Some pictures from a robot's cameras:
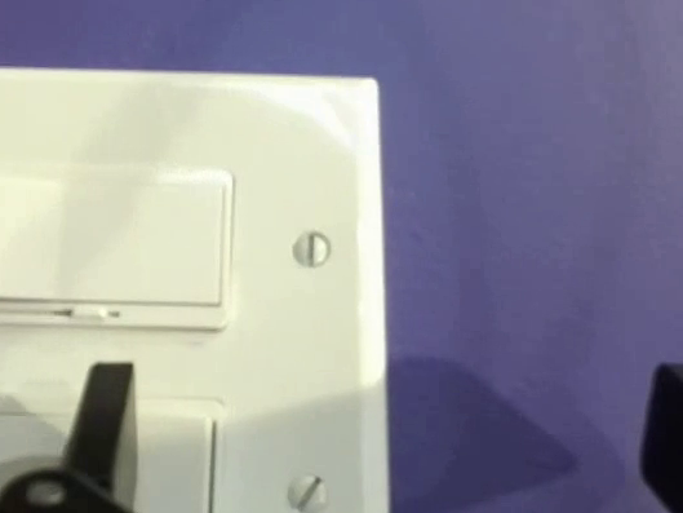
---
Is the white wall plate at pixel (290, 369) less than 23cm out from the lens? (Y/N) Y
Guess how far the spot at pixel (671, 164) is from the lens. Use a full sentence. Measured from the camera, the spot at pixel (671, 164) is 20cm away.
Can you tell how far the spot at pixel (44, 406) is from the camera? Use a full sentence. The camera sees the spot at pixel (44, 406) at a depth of 16cm.
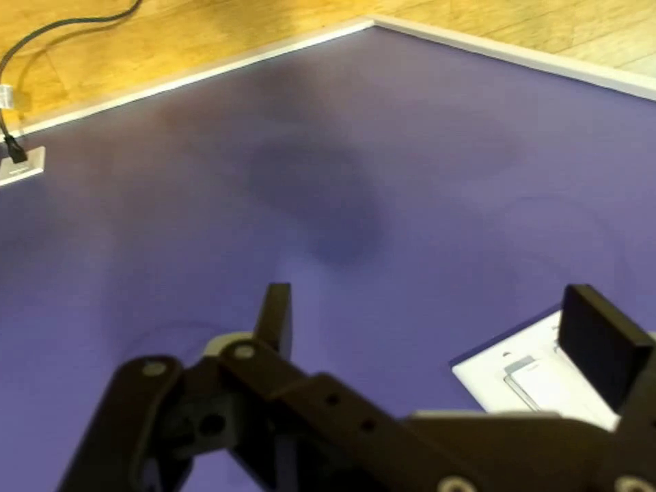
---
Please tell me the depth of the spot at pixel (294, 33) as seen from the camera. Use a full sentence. Seen from the camera, the spot at pixel (294, 33) lies at a depth of 128cm.
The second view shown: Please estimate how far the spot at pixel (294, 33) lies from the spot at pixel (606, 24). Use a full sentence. The Euclidean distance from the spot at pixel (294, 33) to the spot at pixel (606, 24) measures 119cm.
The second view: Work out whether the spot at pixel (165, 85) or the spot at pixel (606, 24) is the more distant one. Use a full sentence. Checking the spot at pixel (165, 85) against the spot at pixel (606, 24), the farther from the camera turns out to be the spot at pixel (606, 24).
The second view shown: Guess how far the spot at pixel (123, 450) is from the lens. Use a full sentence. The estimated depth of the spot at pixel (123, 450) from the camera is 9cm.
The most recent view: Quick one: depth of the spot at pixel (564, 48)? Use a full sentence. Seen from the camera, the spot at pixel (564, 48) lies at a depth of 173cm.
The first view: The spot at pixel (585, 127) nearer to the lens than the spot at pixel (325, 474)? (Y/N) N
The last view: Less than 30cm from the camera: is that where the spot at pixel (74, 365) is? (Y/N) N
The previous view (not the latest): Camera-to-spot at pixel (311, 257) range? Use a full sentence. The spot at pixel (311, 257) has a depth from the camera of 18cm.
